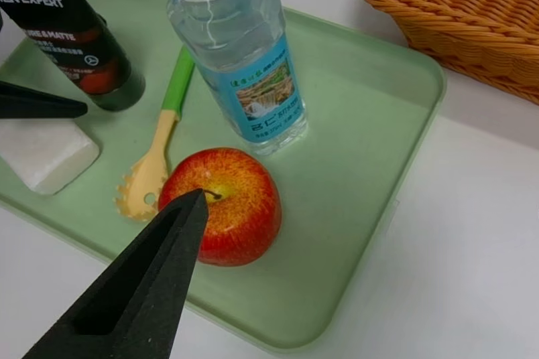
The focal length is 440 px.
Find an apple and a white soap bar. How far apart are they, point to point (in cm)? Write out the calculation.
Apple: at (220, 170), depth ≈ 27.6 cm
White soap bar: at (44, 147), depth ≈ 34.3 cm
Gap across the image ≈ 16.0 cm
Depth gap = 34.3 - 27.6 = 6.7 cm
Total distance = √(gap across the image² + depth gap²) = √(16.0² + 6.7²) = 17.3 cm
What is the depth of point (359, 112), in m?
0.363
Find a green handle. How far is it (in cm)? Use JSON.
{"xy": [181, 76], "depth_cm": 37.6}
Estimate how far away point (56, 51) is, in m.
0.319
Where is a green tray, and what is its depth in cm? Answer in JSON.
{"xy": [372, 83], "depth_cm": 37.2}
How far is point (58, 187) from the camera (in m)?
0.352
